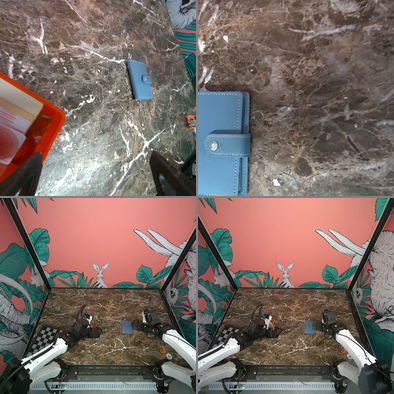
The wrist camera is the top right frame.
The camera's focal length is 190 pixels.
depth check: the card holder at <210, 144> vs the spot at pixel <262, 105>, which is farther spot at pixel <262, 105>
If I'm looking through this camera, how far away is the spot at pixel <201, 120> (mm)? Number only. 184
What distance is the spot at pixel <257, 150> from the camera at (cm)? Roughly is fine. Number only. 19
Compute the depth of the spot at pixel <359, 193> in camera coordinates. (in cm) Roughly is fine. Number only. 19
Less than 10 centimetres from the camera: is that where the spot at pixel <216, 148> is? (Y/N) N
